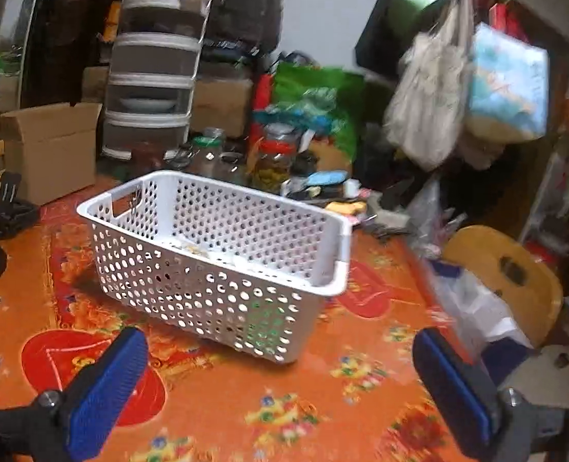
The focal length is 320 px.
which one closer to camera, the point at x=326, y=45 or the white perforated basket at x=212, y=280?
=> white perforated basket at x=212, y=280
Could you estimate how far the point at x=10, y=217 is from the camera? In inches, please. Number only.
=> 15.3
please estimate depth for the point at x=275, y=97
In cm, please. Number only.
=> 120.6
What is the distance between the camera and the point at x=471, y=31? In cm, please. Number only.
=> 68.9
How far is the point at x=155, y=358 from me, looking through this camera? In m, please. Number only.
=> 0.300
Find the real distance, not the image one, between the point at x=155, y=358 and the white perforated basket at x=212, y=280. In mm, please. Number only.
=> 119
